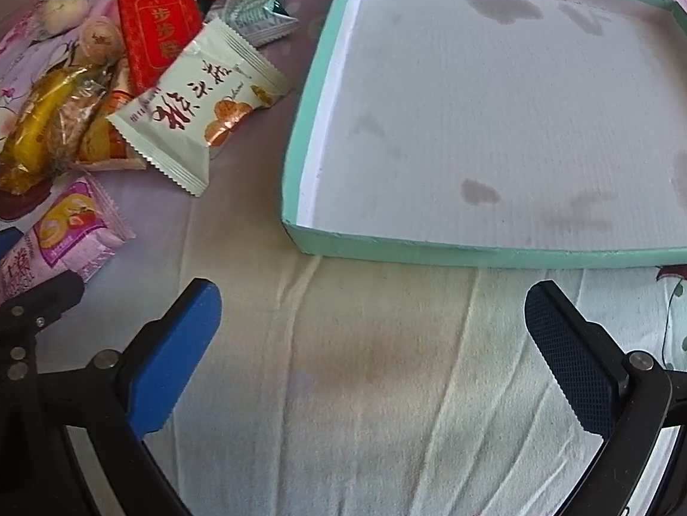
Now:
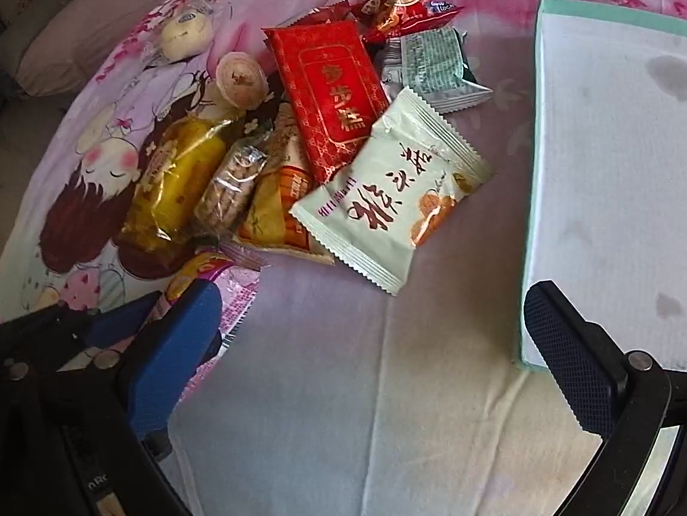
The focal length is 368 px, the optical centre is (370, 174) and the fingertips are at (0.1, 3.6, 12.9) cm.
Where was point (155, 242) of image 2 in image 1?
[20, 184]
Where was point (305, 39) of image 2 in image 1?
out of view
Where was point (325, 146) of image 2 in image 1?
[145, 70]
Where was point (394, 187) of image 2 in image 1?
[193, 94]
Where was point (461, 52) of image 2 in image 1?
out of view
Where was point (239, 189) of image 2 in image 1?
[80, 117]
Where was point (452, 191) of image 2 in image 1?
[249, 99]
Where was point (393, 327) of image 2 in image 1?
[195, 225]
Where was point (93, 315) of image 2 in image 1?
out of view
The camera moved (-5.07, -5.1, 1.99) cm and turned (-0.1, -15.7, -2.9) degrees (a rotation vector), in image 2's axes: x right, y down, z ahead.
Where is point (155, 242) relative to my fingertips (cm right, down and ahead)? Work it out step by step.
Same point in image 1: (20, 184)
Lens distortion: too large to triangulate
Depth ≈ 20.4 cm
Right of the camera ≈ -13.7 cm
Down from the camera ≈ 4.4 cm
Offset = (right, down, depth) − fingertips = (-13.7, 4.4, 20.4) − (0.1, 3.6, 12.9) = (-13.8, 0.8, 7.5) cm
Between the fingers? no
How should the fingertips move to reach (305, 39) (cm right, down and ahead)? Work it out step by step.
Same point in image 1: out of view, so can't triangulate
Depth ≈ 19.8 cm
Right of the camera ≈ -3.7 cm
Down from the camera ≈ -7.7 cm
Offset = (right, down, depth) − fingertips = (-3.7, -7.7, 19.8) − (0.1, 3.6, 12.9) = (-3.8, -11.3, 6.9) cm
Between the fingers? no
